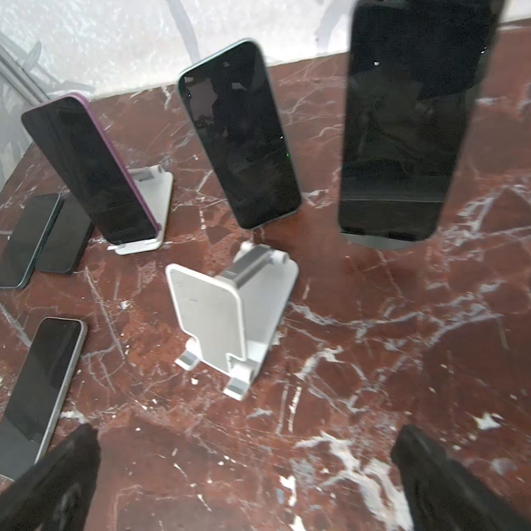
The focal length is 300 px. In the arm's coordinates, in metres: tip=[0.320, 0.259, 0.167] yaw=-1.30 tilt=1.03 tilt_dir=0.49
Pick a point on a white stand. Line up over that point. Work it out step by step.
White stand: pixel (228, 308)
Where the gripper would land: (312, 444)
Offset right in the picture ~ -0.035 m
Offset up in the picture ~ 0.075 m
Picture right, in the arm's axes = (cos(yaw), sin(yaw)) = (cos(-1.30), sin(-1.30)) = (0.267, -0.964)
Picture up, in the arm's axes = (-sin(yaw), cos(yaw)) = (0.964, 0.267)
Move = offset right * picture right + offset up * picture up = -0.035 * (0.267, -0.964) + 0.075 * (0.964, 0.267) = (0.063, 0.054) m
New position = tip + move = (0.320, 0.259) + (0.063, 0.054) = (0.383, 0.313) m
Length of the move = sqrt(0.063**2 + 0.054**2) = 0.083 m
Lined up before moving (within 0.02 m)? 0.083 >= 0.02, so no
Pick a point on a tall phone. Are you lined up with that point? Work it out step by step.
Tall phone: pixel (225, 89)
Where the gripper would land: (312, 444)
Offset right in the picture ~ -0.020 m
Offset up in the picture ~ 0.227 m
Picture right, in the arm's axes = (cos(yaw), sin(yaw)) = (cos(-1.30), sin(-1.30)) = (0.267, -0.964)
Picture up, in the arm's axes = (-sin(yaw), cos(yaw)) = (0.964, 0.267)
Move = offset right * picture right + offset up * picture up = -0.020 * (0.267, -0.964) + 0.227 * (0.964, 0.267) = (0.213, 0.080) m
New position = tip + move = (0.320, 0.259) + (0.213, 0.080) = (0.533, 0.339) m
Length of the move = sqrt(0.213**2 + 0.080**2) = 0.228 m
Lined up (within 0.02 m)? 0.228 >= 0.02, so no
